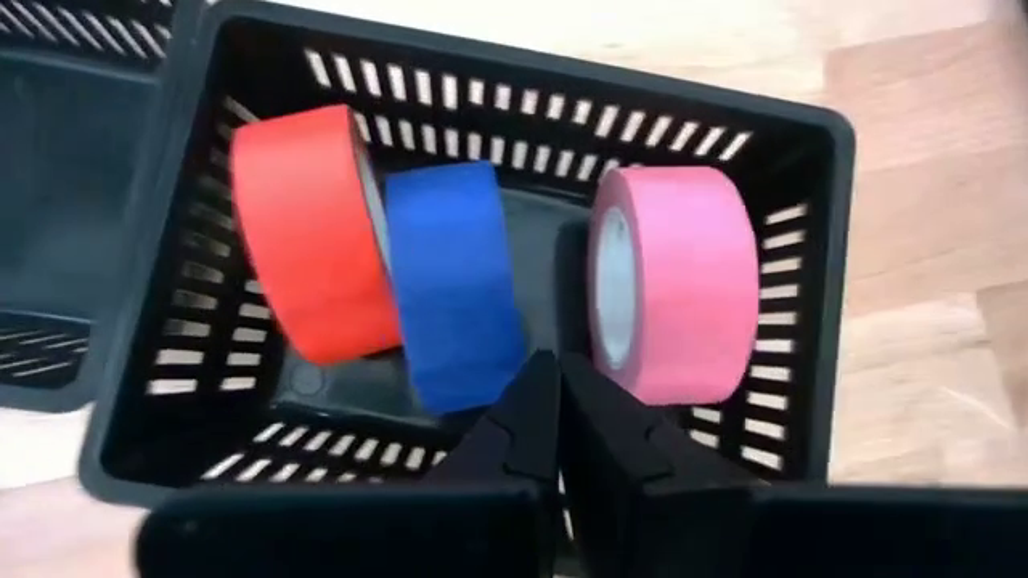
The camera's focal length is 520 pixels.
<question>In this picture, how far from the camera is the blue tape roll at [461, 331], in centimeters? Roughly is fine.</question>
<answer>Approximately 11 cm.</answer>
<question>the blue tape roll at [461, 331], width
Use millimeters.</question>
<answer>Something like 24 mm.</answer>
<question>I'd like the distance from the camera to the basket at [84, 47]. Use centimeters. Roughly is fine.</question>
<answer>Somewhere near 16 cm.</answer>
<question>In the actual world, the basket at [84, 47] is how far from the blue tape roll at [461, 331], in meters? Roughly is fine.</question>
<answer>My estimate is 0.16 m.</answer>
